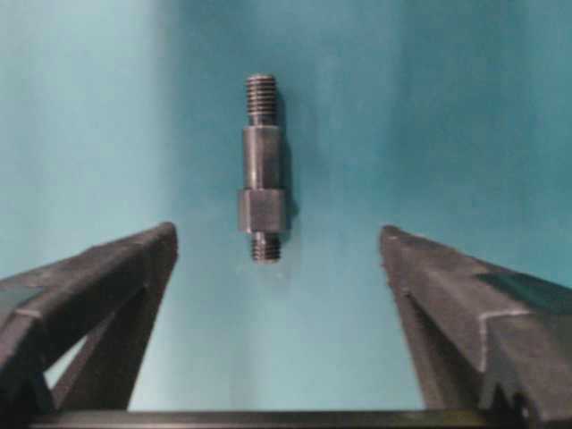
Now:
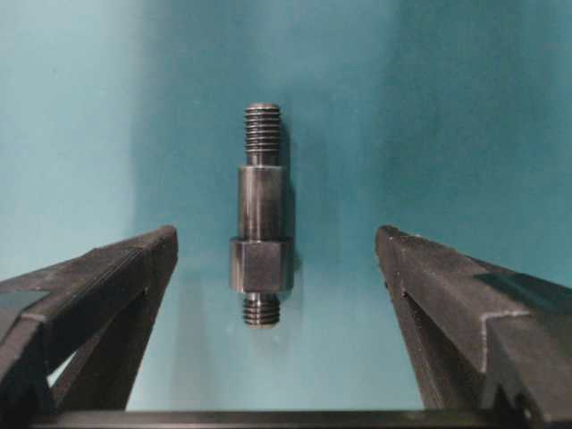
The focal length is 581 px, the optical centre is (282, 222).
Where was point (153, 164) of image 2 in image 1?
[170, 129]
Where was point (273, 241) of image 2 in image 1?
[273, 189]
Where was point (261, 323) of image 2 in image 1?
[266, 259]
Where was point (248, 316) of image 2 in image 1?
[255, 253]
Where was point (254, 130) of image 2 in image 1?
[254, 97]
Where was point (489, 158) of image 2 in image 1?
[454, 115]
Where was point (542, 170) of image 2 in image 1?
[500, 124]
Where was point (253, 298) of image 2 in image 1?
[258, 238]
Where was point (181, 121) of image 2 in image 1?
[193, 92]
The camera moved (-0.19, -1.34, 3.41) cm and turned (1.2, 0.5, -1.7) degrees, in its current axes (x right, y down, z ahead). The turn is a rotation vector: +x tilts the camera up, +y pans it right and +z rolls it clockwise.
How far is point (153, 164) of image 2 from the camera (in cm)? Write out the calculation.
Same point in image 1: (170, 129)
Lens distortion: small
Corrected for the turn = (170, 129) rotated by (-1.2, -0.5, 1.7) degrees = (168, 138)
Shift in y = 138 - 164 = -26 px
Pixels from centre = 138 - 222 = -84 px
Depth = (focal length * move down - pixels from centre * move ahead) / shift = (581 * (-1.34) - (-84) * 3.41) / (-26) = (-778.54 - (-286.44)) / (-26) = -492.1 / (-26) = 18.9 cm
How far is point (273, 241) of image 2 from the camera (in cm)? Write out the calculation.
Same point in image 1: (273, 189)
Lens distortion: small
Corrected for the turn = (273, 189) rotated by (-1.2, -0.5, 1.7) degrees = (269, 201)
Shift in y = 201 - 241 = -40 px
Pixels from centre = 201 - 222 = -21 px
Depth = (focal length * move down - pixels from centre * move ahead) / shift = (581 * (-1.34) - (-21) * 3.41) / (-40) = (-778.54 - (-71.61)) / (-40) = -706.93 / (-40) = 17.7 cm
